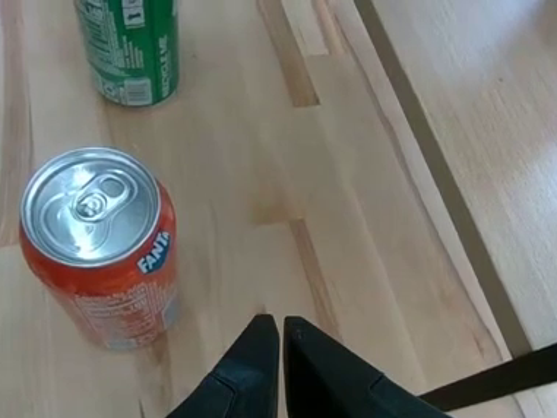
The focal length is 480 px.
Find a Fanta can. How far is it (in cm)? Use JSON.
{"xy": [103, 240], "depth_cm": 18.5}
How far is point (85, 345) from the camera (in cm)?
28.5
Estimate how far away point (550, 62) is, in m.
0.215
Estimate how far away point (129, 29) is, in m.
0.285
